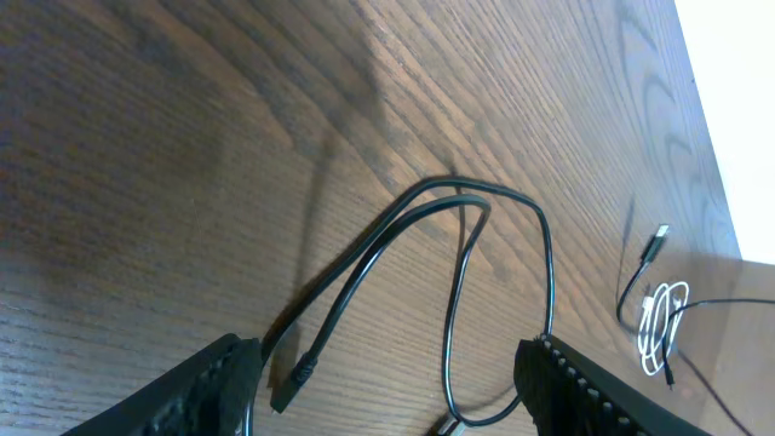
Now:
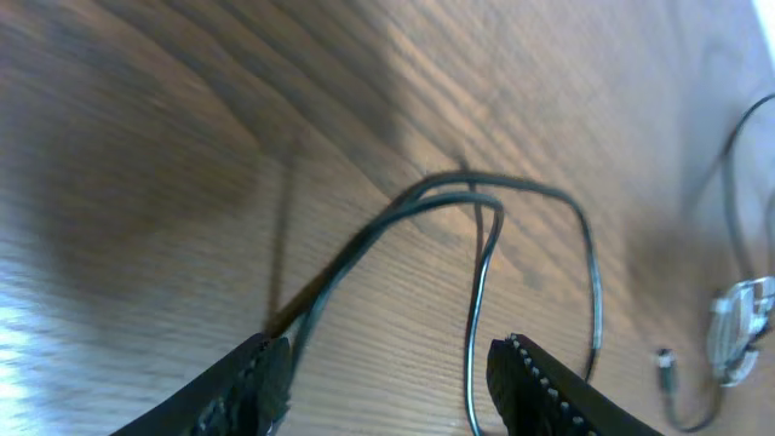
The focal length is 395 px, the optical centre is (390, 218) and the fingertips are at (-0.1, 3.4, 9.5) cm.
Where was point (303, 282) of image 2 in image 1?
[321, 265]
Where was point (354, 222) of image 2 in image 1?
[364, 214]
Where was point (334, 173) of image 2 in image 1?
[351, 172]
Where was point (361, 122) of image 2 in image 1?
[375, 129]
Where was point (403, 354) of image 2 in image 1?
[395, 332]
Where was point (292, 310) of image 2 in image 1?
[310, 290]
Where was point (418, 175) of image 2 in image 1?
[417, 176]
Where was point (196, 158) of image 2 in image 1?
[244, 152]
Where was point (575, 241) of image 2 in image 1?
[537, 241]
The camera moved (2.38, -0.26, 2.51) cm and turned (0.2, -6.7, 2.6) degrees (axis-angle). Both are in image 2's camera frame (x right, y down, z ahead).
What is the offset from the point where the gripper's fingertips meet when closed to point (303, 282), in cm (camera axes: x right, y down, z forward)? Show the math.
In image 1: (321, 265)
Lens distortion: small
With the camera's turn undone = (321, 265) rotated by (-0.2, 6.7, -2.6) degrees = (370, 268)
Shift in x = 370 - 303 = 67 px
Pixels from centre = 370 - 390 = -20 px
Depth = (focal length * move right - pixels from centre * move ahead) / shift = (395 * 2.38 - (-20) * 2.51) / 67 = (940.1 - (-50.2)) / 67 = 990.3 / 67 = 14.8 cm
Right of the camera = (x - centre x) * depth / focal length = (303 - 390) * 14.8 / 395 = -3.3 cm
Down from the camera = (y - centre y) * depth / focal length = (282 - 218) * 14.8 / 395 = 2.4 cm
From the fingertips = (right, down, depth) - fingertips = (-3.3, 2.4, 14.8) - (-0.1, 3.4, 9.5) = (-3.2, -1.0, 5.3) cm
Between the fingers? no
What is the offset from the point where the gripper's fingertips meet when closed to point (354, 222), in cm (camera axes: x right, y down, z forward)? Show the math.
In image 1: (364, 214)
Lens distortion: small
With the camera's turn undone = (364, 214) rotated by (-0.2, 6.7, -2.6) degrees = (410, 216)
Shift in x = 410 - 354 = 56 px
Pixels from centre = 410 - 390 = 20 px
Depth = (focal length * move right - pixels from centre * move ahead) / shift = (395 * 2.38 - 20 * 2.51) / 56 = (940.1 - 50.2) / 56 = 889.9 / 56 = 15.9 cm
Right of the camera = (x - centre x) * depth / focal length = (354 - 390) * 15.9 / 395 = -1.4 cm
Down from the camera = (y - centre y) * depth / focal length = (222 - 218) * 15.9 / 395 = 0.2 cm
From the fingertips = (right, down, depth) - fingertips = (-1.4, 0.2, 15.9) - (-0.1, 3.4, 9.5) = (-1.3, -3.2, 6.4) cm
Between the fingers? no
